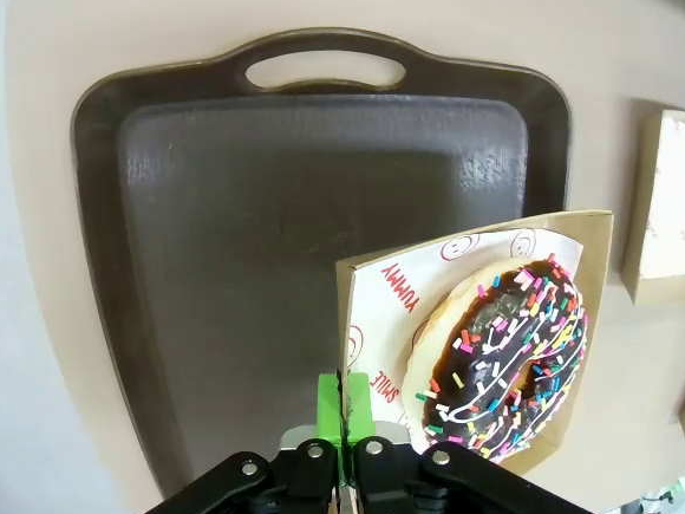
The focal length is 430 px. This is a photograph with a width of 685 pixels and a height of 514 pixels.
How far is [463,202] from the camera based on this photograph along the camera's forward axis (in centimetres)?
25.6

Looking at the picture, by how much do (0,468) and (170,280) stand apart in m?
0.343

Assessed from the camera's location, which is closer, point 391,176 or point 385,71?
point 385,71

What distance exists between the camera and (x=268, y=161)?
0.788ft

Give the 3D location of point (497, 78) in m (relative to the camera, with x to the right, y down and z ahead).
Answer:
(0.088, -0.101, 0.218)

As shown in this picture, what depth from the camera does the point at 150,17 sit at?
20.8 centimetres

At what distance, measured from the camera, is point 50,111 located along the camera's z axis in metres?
0.218

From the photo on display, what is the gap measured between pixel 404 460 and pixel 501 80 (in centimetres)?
20.8

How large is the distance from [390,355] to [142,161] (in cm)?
18.5

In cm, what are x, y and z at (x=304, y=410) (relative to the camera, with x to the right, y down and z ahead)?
(-2.8, 11.2, 29.8)

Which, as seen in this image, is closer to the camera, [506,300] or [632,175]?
[506,300]

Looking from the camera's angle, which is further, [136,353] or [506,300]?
[136,353]

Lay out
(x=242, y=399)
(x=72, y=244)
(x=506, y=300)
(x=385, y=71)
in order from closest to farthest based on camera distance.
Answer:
(x=506, y=300)
(x=385, y=71)
(x=72, y=244)
(x=242, y=399)

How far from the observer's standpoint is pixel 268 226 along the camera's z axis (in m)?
0.252

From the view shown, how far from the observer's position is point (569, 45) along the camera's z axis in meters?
0.231

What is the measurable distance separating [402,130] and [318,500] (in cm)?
20.6

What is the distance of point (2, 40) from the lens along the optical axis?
196 millimetres

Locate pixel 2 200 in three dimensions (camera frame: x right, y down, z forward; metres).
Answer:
(-0.238, -0.042, 0.231)

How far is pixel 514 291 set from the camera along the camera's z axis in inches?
5.86

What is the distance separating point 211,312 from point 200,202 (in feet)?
0.237

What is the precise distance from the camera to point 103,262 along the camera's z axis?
0.233 m

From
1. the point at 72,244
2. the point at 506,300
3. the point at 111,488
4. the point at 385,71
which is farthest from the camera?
the point at 111,488

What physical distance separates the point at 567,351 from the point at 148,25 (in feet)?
0.921
